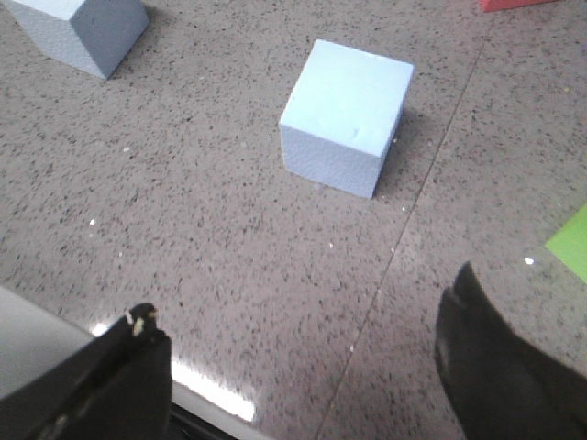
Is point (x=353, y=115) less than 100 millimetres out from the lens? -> Nope.
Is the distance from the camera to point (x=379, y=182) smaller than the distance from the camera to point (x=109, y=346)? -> Nope.
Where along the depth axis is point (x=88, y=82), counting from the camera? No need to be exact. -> ~336 millimetres.
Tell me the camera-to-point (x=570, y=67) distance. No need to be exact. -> ~319 millimetres.
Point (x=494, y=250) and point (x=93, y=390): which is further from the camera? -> Point (x=494, y=250).
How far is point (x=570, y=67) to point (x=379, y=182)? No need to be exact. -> ~162 millimetres.
